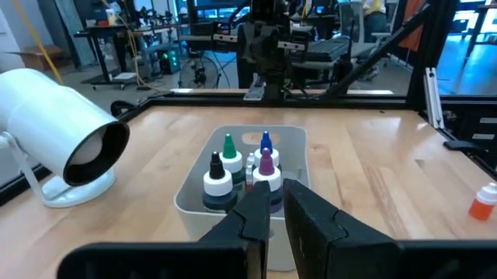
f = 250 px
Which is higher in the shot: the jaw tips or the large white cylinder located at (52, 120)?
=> the large white cylinder located at (52, 120)
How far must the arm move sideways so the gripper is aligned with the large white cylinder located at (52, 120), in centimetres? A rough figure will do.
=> left: 26
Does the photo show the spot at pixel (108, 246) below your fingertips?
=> yes
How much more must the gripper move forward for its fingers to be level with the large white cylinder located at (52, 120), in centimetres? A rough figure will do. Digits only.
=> 21
